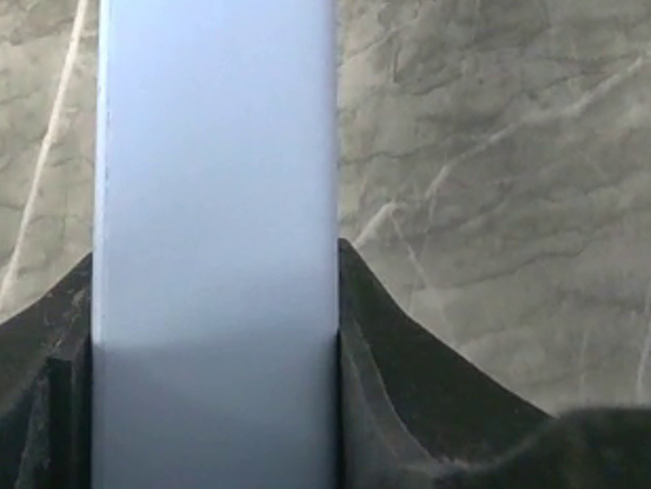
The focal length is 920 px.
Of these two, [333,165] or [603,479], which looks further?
[333,165]

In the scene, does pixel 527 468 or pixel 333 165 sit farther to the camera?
pixel 333 165

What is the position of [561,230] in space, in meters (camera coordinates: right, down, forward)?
(0.049, -0.003, 0.196)

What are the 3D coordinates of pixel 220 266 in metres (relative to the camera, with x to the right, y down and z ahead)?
(-0.012, 0.002, 0.100)

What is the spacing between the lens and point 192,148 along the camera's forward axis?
0.10 meters

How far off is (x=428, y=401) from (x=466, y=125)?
0.405 ft

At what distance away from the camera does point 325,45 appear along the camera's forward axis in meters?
0.10

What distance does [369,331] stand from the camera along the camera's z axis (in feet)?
0.34

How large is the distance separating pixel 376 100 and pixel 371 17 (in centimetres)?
1.8

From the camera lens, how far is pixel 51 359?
0.09 m

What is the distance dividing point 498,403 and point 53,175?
15.9 cm

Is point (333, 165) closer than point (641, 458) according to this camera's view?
No

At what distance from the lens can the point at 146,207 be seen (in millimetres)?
100

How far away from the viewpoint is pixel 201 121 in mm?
100

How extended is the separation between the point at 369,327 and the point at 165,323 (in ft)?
0.07

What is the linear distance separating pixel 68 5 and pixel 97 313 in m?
0.14

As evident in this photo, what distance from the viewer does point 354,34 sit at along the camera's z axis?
202mm

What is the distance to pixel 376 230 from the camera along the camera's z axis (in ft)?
0.67

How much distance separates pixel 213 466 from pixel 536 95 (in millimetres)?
125

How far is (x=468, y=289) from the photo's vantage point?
0.20 m

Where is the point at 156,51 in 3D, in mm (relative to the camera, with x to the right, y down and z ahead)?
(-19, -22, 100)
